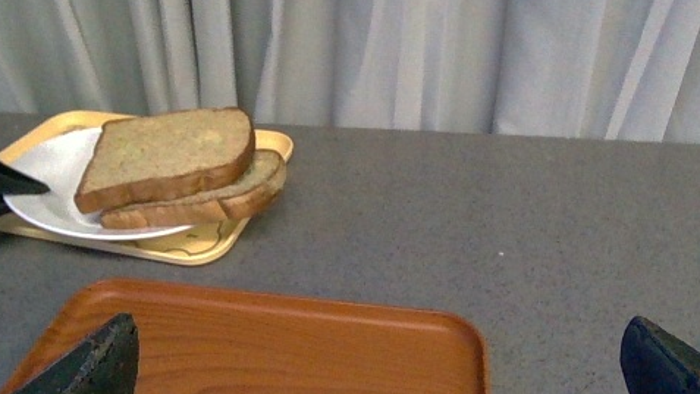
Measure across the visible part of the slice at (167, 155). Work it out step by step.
Actual span ≈ 14.8 cm
Opposite edges: (86, 169), (254, 141)
Span in pixels = √((254 - 86)² + (169 - 141)²) = 170 px
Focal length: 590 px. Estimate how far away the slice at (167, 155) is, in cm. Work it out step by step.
Depth = focal length × actual span / span in pixels = 590 × 14.8 / 170 = 51.4 cm
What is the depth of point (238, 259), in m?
0.496
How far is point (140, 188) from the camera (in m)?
0.465
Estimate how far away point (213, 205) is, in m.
0.461
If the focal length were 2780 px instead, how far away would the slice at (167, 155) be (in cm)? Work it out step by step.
Depth = focal length × actual span / span in pixels = 2780 × 14.8 / 170 = 242.0 cm
